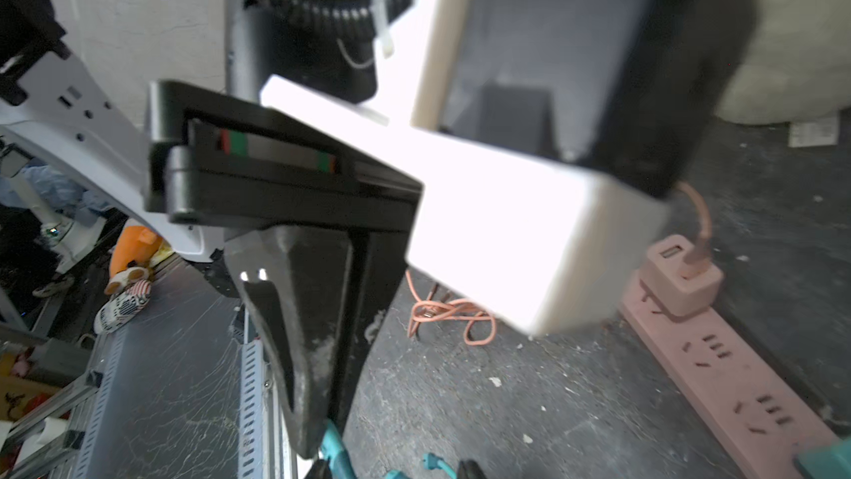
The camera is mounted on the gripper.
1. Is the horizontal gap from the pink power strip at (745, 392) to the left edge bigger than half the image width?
yes
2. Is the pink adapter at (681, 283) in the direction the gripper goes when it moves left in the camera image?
no
